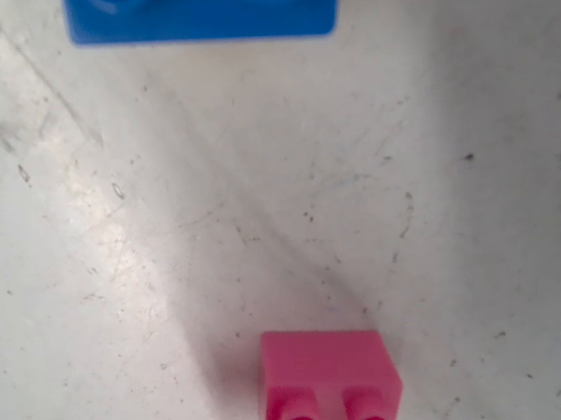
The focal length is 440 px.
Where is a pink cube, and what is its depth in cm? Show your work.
Position in the image: (332, 392)
Edge pixels: (260, 409), (397, 409)
Apparent size = 397 - 260 = 137 px
Physical size: about 3.2 cm
Distance = focal length * physical size / apparent size = 440 * 3.2 / 137 = 10.3 cm
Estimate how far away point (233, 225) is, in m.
0.103
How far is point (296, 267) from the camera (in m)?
0.108
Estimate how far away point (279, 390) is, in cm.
10.3
